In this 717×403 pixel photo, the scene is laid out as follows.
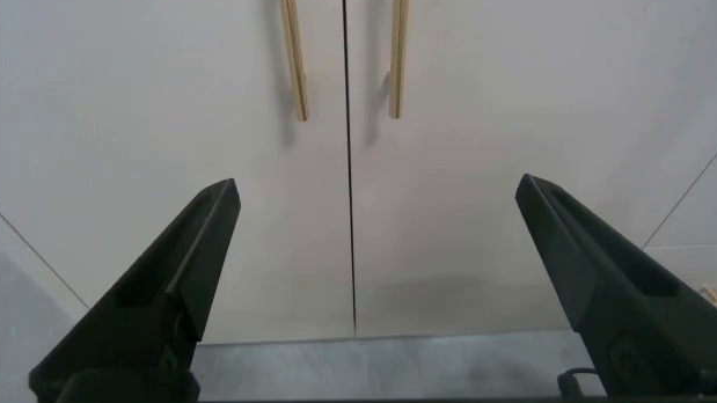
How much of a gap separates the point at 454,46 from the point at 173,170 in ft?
0.90

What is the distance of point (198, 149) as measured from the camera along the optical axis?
0.34m

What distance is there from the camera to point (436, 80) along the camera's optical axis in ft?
1.03

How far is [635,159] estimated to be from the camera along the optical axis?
1.310 feet

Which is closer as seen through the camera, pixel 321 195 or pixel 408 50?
pixel 408 50

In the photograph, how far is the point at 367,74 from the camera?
1.003ft

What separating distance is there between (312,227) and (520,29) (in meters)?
0.28

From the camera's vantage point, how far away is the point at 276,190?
386 mm

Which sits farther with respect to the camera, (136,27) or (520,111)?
(520,111)

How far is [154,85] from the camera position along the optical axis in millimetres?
294

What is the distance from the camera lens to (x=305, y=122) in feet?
1.09

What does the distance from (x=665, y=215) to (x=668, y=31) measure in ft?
0.88

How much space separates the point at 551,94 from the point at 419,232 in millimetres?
203

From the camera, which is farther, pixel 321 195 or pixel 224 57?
pixel 321 195

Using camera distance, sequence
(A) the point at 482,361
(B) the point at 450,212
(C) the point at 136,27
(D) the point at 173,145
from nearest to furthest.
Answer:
(C) the point at 136,27 < (D) the point at 173,145 < (B) the point at 450,212 < (A) the point at 482,361

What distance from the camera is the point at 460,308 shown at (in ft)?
1.97

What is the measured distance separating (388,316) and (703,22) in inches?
19.59

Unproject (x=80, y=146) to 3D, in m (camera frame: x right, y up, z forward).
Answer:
(-0.246, 0.049, 0.325)

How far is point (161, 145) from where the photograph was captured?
33.3cm

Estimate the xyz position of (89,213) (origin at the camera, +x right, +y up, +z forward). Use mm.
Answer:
(-278, -12, 381)

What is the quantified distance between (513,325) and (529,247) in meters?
0.23

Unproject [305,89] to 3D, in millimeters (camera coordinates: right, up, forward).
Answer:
(-43, 90, 302)

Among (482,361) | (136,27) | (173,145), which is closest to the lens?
(136,27)
